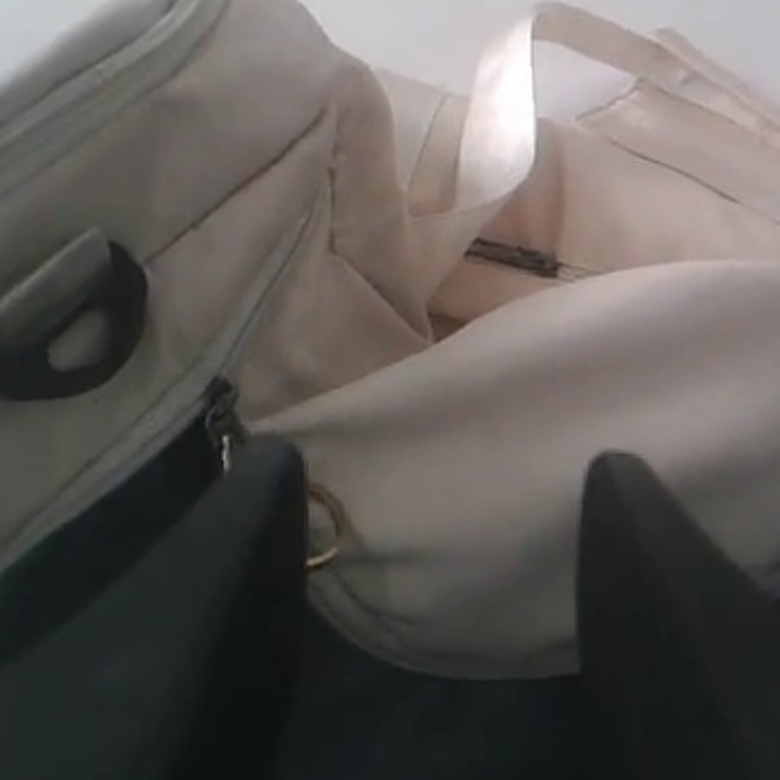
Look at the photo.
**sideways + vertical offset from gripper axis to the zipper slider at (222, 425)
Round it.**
Left by 0.06 m, down by 0.09 m.

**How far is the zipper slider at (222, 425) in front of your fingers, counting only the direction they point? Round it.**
Approximately 0.17 m.

